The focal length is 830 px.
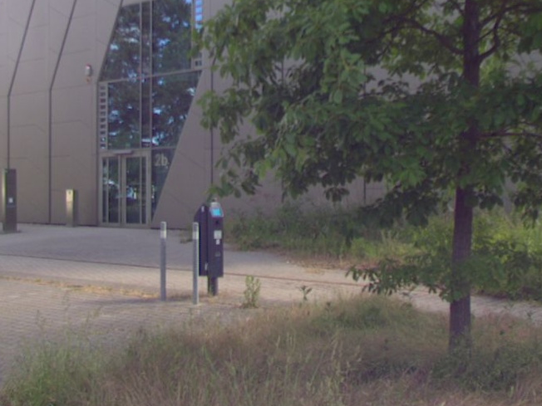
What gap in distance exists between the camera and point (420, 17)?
6.35m

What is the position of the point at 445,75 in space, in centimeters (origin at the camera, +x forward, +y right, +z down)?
(727, 151, -108)

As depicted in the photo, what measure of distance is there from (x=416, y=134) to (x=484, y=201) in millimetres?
1089

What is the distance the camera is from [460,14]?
26.7ft

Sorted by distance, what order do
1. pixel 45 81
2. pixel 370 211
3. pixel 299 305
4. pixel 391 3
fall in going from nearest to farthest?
pixel 391 3 → pixel 370 211 → pixel 299 305 → pixel 45 81

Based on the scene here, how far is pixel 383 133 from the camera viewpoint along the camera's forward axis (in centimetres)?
517

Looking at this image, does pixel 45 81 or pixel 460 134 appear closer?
pixel 460 134

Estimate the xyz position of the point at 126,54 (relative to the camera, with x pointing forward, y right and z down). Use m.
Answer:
(56.65, -10.03, -9.99)

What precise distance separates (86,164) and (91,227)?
7.05 ft

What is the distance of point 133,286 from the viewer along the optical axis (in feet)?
43.4

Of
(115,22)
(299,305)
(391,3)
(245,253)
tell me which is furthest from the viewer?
(115,22)

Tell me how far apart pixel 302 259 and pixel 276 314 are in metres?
7.20

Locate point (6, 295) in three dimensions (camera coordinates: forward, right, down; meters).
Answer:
(12.55, -4.06, 1.38)

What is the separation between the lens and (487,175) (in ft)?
18.3

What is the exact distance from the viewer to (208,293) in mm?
12249

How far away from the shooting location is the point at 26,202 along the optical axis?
3123 centimetres

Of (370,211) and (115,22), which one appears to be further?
(115,22)

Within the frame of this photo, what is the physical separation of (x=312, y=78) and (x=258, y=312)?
4905 mm

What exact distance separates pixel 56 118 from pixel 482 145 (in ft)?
85.5

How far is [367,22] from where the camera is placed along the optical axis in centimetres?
518

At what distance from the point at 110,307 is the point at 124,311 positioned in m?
0.27

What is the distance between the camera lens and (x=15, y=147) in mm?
31680

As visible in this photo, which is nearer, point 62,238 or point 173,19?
point 62,238
